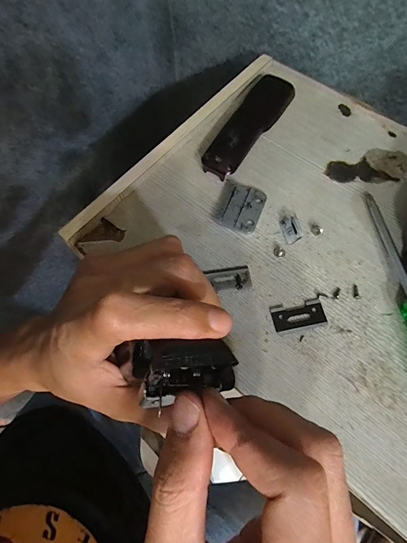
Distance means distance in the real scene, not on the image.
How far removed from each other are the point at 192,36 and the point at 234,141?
26.6 cm

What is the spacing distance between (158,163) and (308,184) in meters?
0.144

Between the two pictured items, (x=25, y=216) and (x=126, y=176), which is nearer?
(x=126, y=176)

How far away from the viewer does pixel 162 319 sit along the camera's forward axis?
125mm

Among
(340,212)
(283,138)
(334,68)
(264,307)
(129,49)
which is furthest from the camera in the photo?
(129,49)

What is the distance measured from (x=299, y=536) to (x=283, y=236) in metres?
0.216

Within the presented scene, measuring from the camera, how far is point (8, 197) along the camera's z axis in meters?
0.471

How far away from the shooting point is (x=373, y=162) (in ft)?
1.003

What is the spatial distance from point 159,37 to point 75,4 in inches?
5.75

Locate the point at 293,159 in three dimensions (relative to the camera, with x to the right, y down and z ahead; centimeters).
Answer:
(8.7, -10.9, 31.3)

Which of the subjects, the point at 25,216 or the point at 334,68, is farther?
the point at 25,216

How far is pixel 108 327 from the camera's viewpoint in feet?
0.399

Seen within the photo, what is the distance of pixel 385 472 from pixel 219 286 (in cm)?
16.6

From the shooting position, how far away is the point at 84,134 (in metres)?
0.520

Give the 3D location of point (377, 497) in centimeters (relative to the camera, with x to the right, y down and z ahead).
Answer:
(11.0, 14.3, 20.4)

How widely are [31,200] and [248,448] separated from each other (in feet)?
1.702

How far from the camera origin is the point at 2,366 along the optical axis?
0.228 meters

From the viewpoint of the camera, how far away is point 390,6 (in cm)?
28.5

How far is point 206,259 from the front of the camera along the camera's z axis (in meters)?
0.274

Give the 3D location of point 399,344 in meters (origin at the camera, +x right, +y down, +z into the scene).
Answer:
(0.147, 0.055, 0.241)

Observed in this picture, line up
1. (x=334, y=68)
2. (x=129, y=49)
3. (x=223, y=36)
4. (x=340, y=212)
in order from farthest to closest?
1. (x=129, y=49)
2. (x=223, y=36)
3. (x=334, y=68)
4. (x=340, y=212)

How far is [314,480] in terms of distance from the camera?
0.103 m
